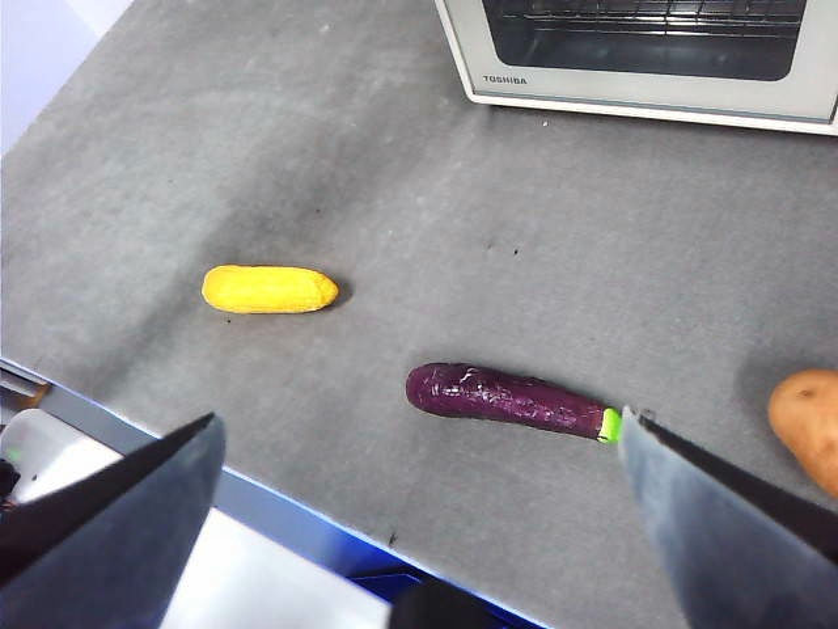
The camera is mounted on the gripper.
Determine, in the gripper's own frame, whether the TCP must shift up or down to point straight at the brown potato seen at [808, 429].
down

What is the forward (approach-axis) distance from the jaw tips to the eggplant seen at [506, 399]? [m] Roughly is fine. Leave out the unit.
0.24

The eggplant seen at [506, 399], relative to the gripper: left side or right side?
right

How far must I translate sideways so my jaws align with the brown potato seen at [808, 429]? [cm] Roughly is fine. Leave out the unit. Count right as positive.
21

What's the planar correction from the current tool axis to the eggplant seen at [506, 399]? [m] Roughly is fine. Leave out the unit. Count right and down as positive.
0.05, 0.13

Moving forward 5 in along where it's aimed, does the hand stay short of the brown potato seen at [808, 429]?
yep

